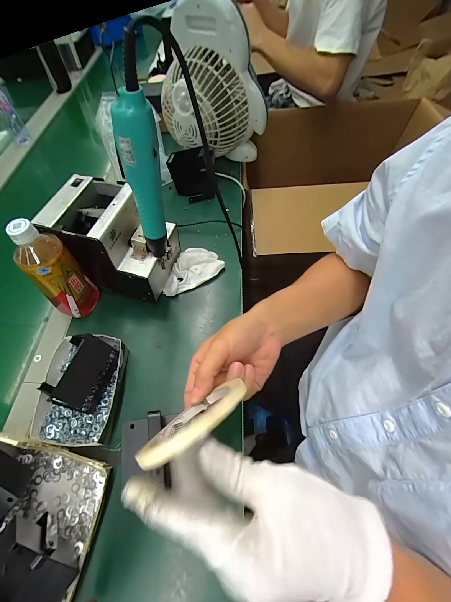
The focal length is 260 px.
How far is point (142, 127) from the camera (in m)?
0.279
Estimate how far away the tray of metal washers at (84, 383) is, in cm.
38.3
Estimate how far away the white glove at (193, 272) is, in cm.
49.1
